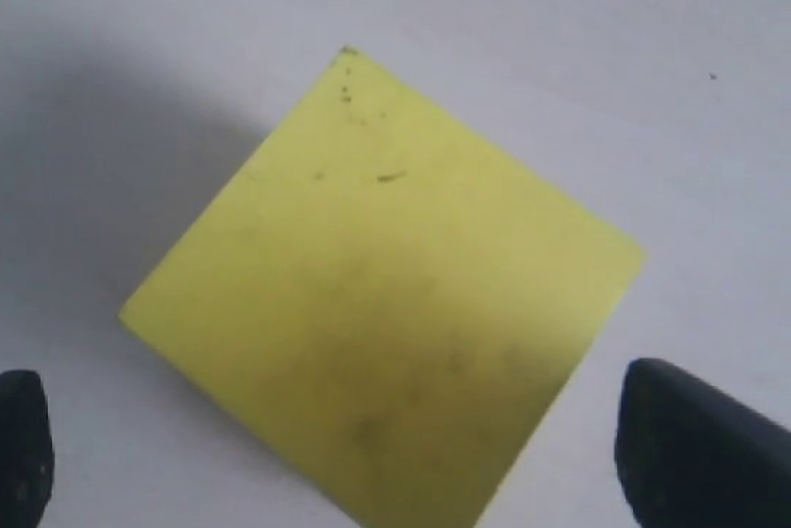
Q: How far off is the yellow cube from whoever took this picture?
A: Roughly 107 millimeters.
Q: The yellow cube — how much sideways and how much up or down to line up?
A: 8 millimeters right and 25 millimeters up.
